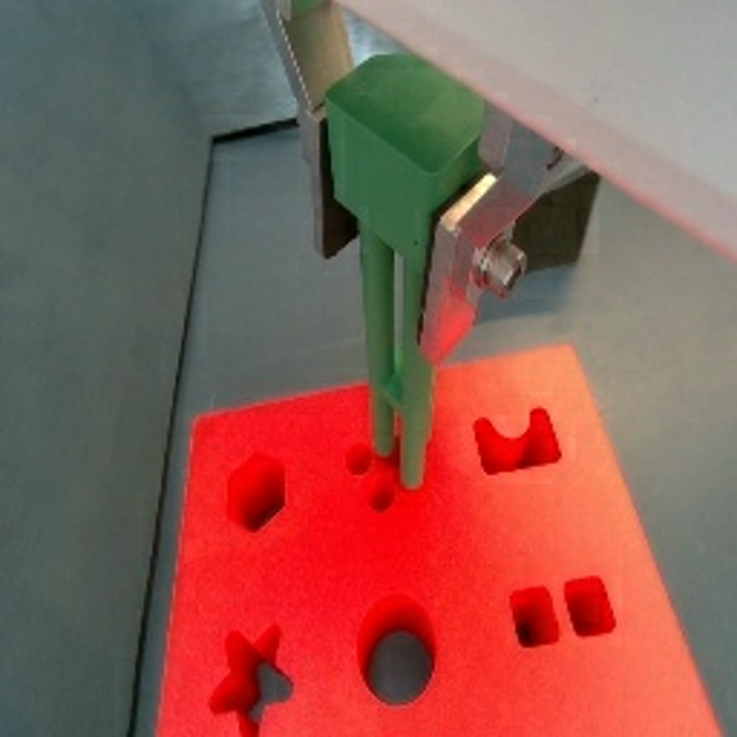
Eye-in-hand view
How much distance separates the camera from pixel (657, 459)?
281 millimetres from the camera.

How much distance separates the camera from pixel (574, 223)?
342 millimetres from the camera.

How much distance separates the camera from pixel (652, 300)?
339 millimetres from the camera.

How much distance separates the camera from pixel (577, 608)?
219 millimetres from the camera.

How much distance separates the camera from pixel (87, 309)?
314 millimetres from the camera.

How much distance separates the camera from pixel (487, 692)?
189 millimetres from the camera.

